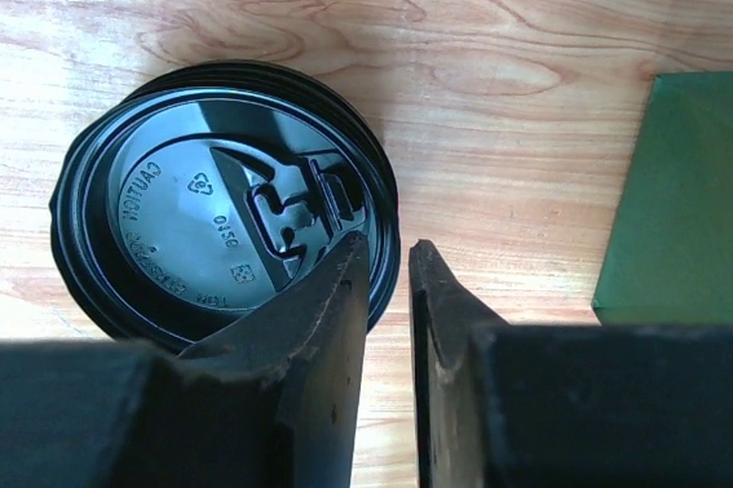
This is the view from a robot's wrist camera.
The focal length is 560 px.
How far off are the gripper fingertips from the black lid, in millimetres? A rough figure will do.
about 50 mm
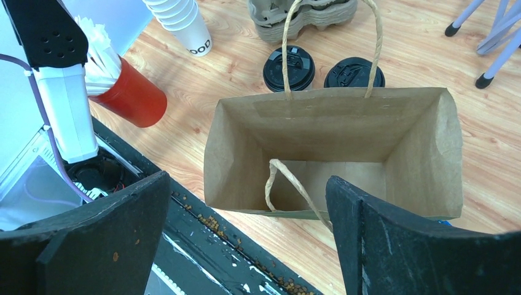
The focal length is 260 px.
How far off are the gripper fingertips from the bag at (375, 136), in millimetres? A rough figure will do.
about 255 mm
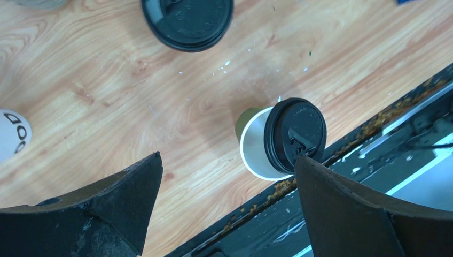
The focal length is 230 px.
How far off are the gripper fingertips from the white cup at (14, 125), in millimetres? A rough figure will do.
about 308 mm
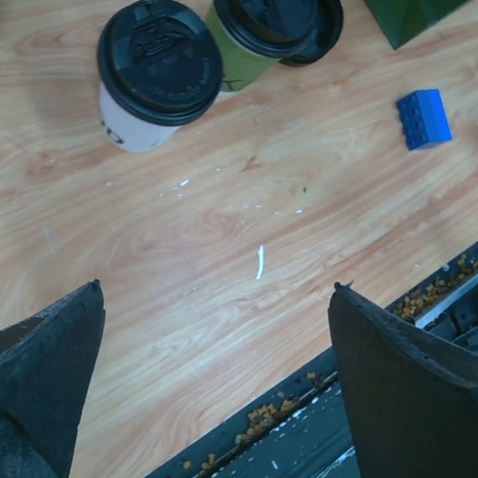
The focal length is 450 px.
How far off are the gripper fingertips from the green cup, in millimetres? A rough figure will do.
about 262 mm
